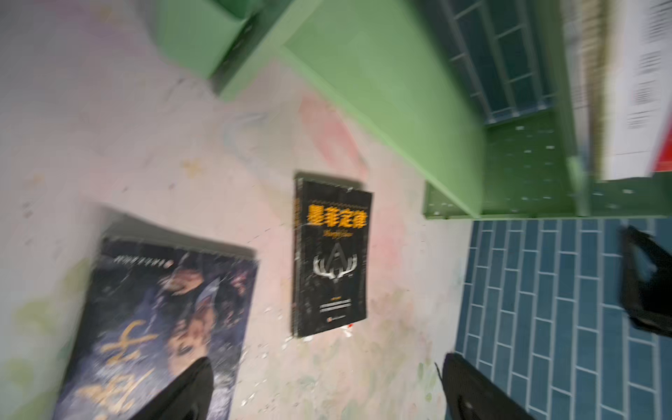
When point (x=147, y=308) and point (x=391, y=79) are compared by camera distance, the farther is point (x=391, y=79).
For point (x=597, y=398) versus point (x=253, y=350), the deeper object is point (x=597, y=398).
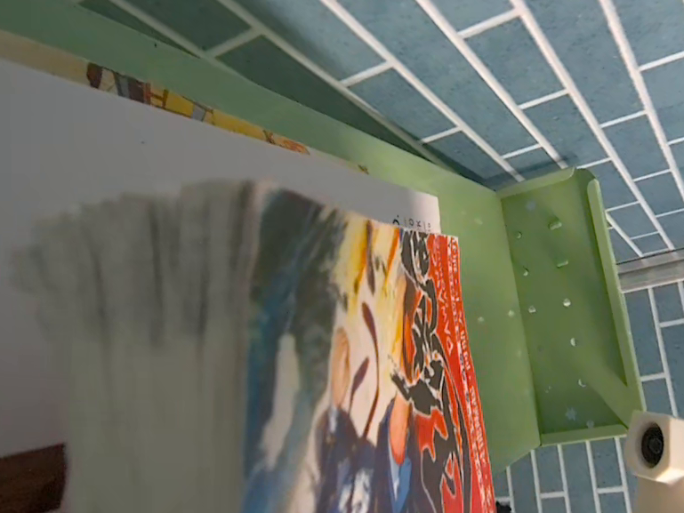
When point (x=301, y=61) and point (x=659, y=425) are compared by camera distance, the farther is point (x=301, y=61).
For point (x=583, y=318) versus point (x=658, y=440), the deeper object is point (x=583, y=318).
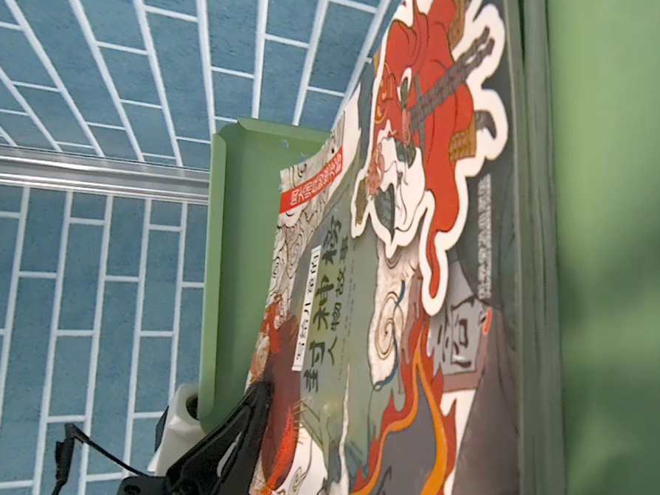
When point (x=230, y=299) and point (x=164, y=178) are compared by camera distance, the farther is point (x=164, y=178).
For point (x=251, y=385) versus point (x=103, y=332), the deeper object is point (x=103, y=332).
